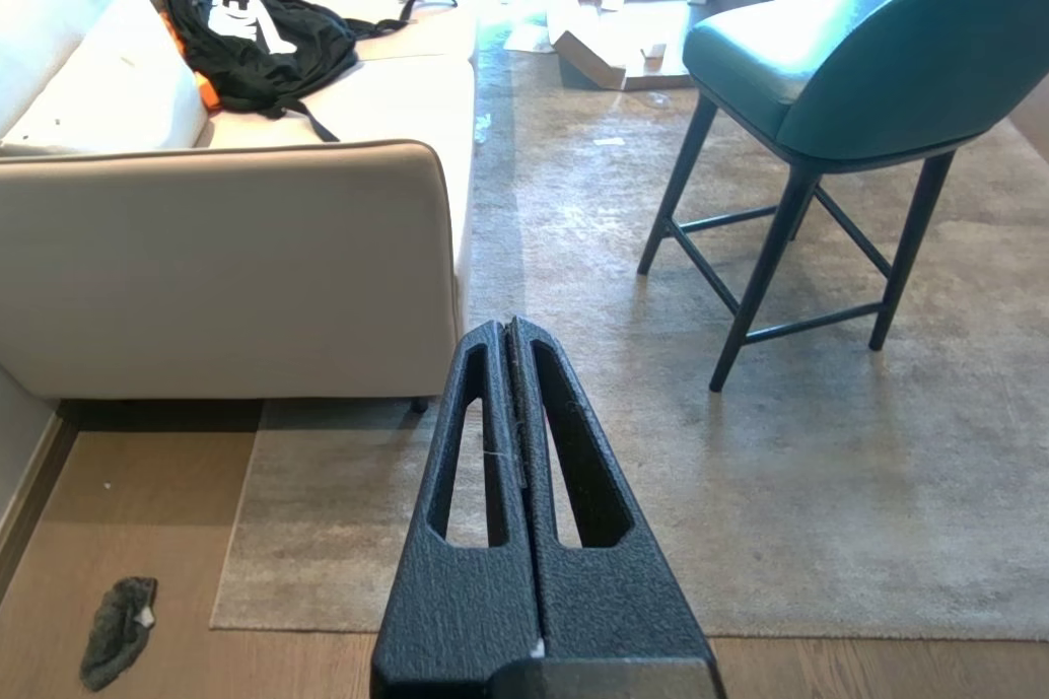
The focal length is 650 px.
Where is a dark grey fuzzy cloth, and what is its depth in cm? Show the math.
Pixel: (120, 637)
Edge pixels: (92, 626), (146, 641)
Size in pixels = sqrt((146 - 92)^2 + (641 - 626)^2) = 56 px
Physical size: about 9.7 cm
Depth = focal length * physical size / size in pixels = 650 * 9.7 / 56 = 112.6 cm
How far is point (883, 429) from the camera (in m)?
1.28
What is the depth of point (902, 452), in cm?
125.4
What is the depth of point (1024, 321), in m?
1.44
